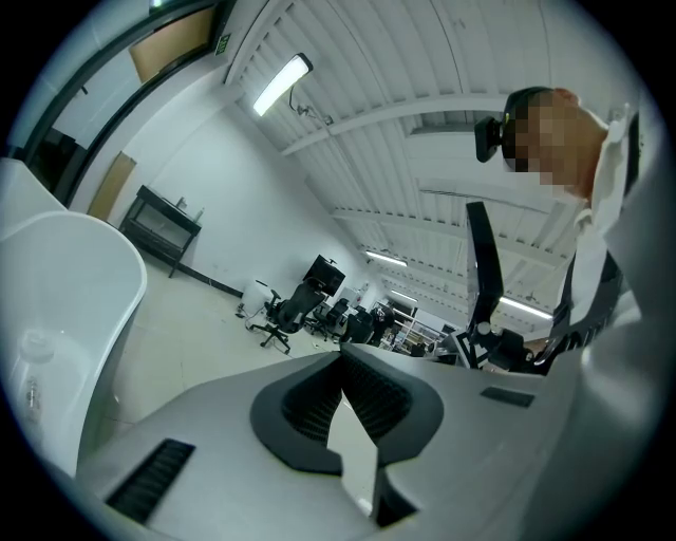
[request] Which is farther from the spot the photo was taken from, the spot at pixel x=301, y=246 or the spot at pixel x=238, y=219?
A. the spot at pixel x=301, y=246 B. the spot at pixel x=238, y=219
[reply] A. the spot at pixel x=301, y=246
[request] Looking at this photo, is the spot at pixel x=333, y=253 or the spot at pixel x=447, y=236 farther from where the picture was taken?
A. the spot at pixel x=447, y=236 B. the spot at pixel x=333, y=253
[reply] B. the spot at pixel x=333, y=253
[request] Please report the distance between the lens and the spot at pixel x=462, y=228.
A. 3.4ft B. 12.5ft C. 6.6ft D. 1.8ft
[reply] C. 6.6ft
[request] How far is the spot at pixel x=214, y=218 from me, looking through this camera?
A. 11.9ft B. 6.9ft C. 4.0ft
[reply] B. 6.9ft
[request] Would you say the spot at pixel x=190, y=258 sits under 20ft away from the camera?
A. No B. Yes
[reply] B. Yes
